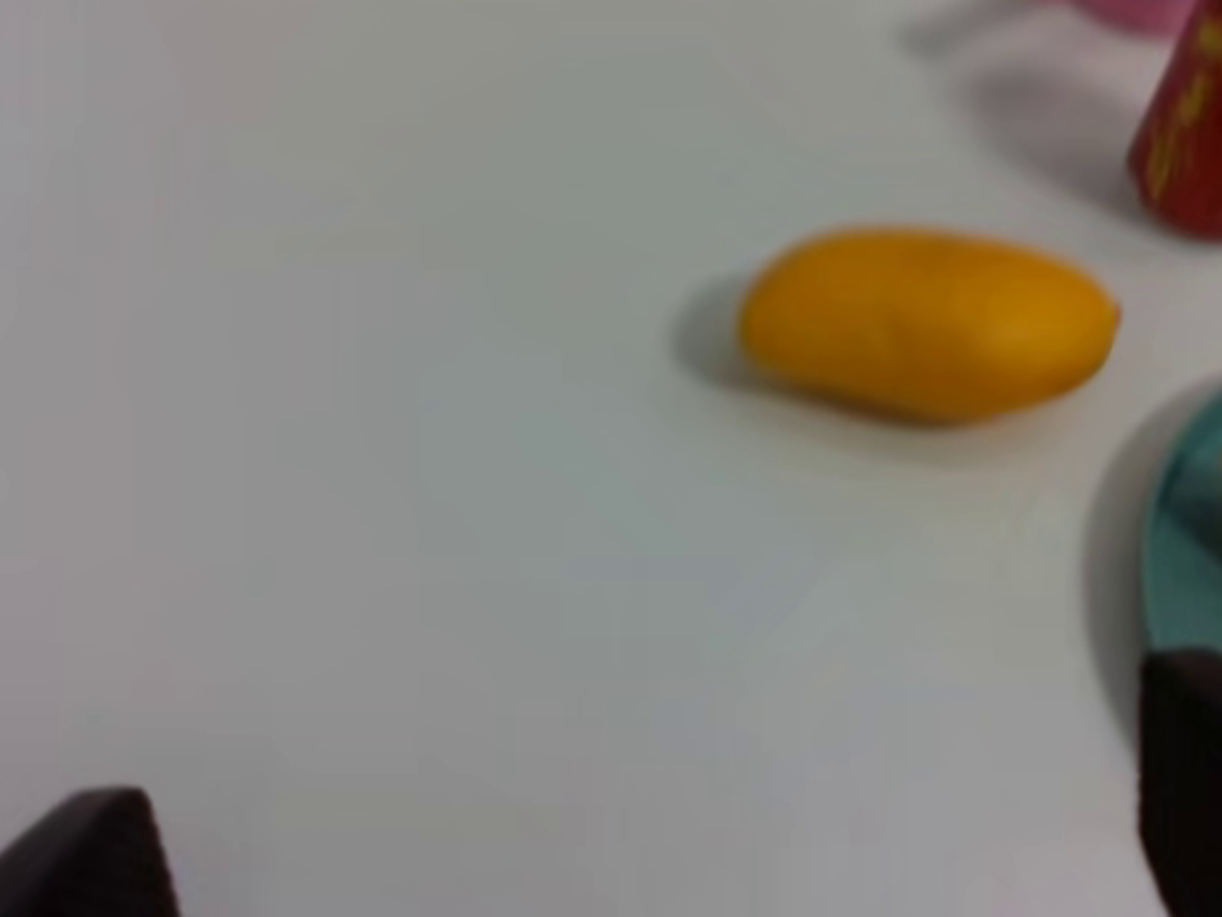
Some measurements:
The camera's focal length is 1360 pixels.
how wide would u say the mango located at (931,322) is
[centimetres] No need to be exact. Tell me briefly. The physical width of the mango located at (931,322) comes out to 6 centimeters.
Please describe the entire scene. A blurry view of a pale, mostly empty surface shows an orange-yellow, fruit-like object lying right of centre. A red object with yellow markings and part of something pink appear near the upper right corner, while a rounded teal item is cut off by the right edge. Dark gripper fingers are visible in the lower left and lower right corners.
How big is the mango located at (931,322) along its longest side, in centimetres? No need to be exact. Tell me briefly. The length of the mango located at (931,322) is about 12 centimeters.
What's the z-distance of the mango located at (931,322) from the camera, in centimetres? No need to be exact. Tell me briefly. The camera sees the mango located at (931,322) at a depth of 43 centimeters.
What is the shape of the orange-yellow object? An elongated oval
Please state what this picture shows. The picture shows an orange-yellow, mango-like object on a pale surface, with a red object, a teal item and a bit of something pink partly visible at the right and top edges.
